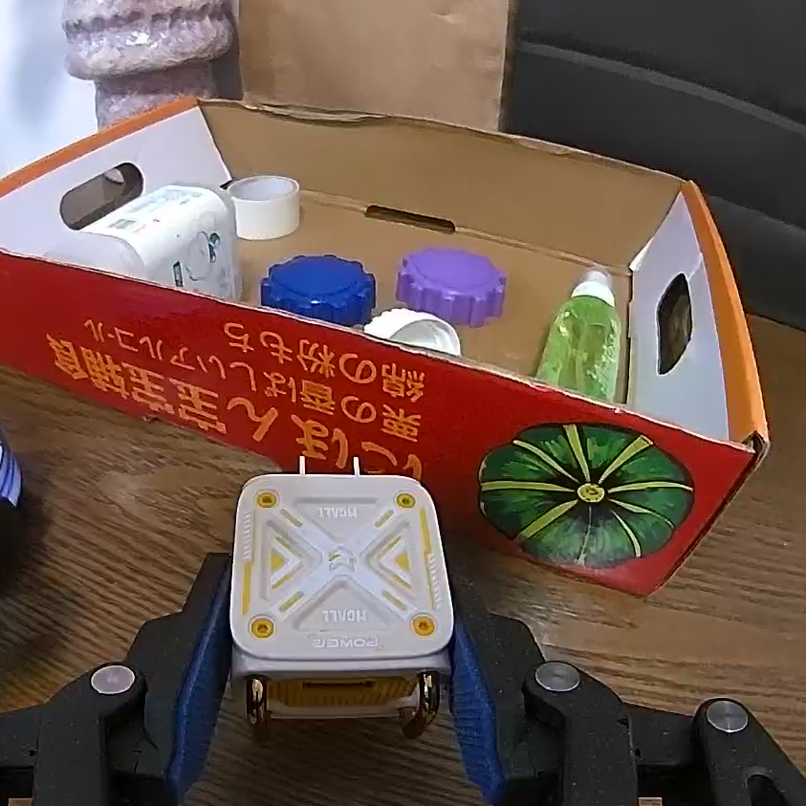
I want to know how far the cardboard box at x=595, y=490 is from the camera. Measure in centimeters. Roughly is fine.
About 14 cm.
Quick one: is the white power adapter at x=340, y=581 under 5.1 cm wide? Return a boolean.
True
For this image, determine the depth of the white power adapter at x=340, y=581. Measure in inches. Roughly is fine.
About 4 in.
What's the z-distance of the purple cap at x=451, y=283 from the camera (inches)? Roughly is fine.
About 10 in.
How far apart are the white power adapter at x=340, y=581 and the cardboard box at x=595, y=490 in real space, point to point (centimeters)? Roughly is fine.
About 8 cm.
